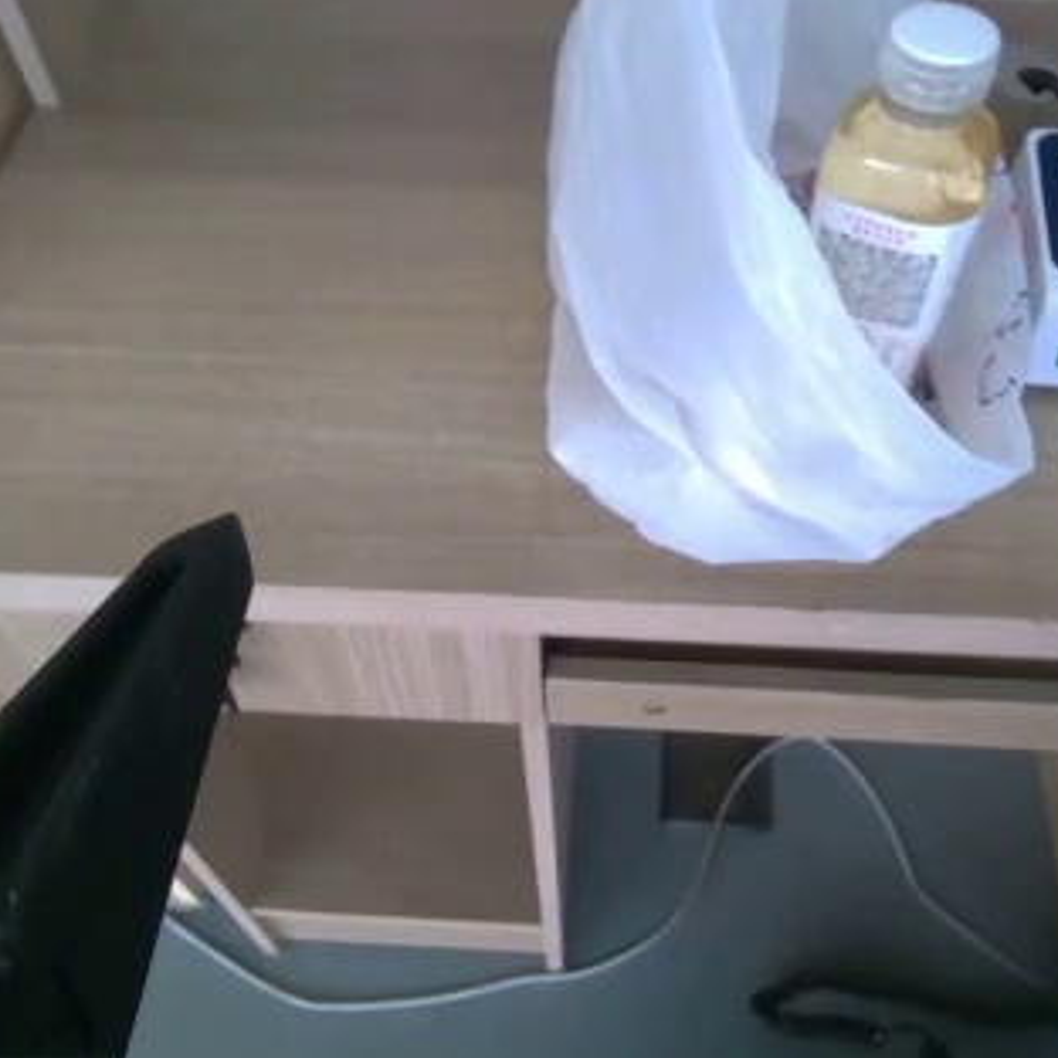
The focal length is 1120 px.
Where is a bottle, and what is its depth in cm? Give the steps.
Location: (910, 161)
Edges: (824, 155), (980, 213)
Apparent span = sqrt((980 - 824)^2 + (213 - 155)^2) = 166 px
True span: about 5.8 cm
Distance = focal length * true span / apparent span = 1120 * 5.8 / 166 = 39.1 cm
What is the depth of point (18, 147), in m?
0.61
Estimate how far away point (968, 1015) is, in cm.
100.8
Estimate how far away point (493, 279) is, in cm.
54.9
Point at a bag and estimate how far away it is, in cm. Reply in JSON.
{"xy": [744, 432], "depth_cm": 39.5}
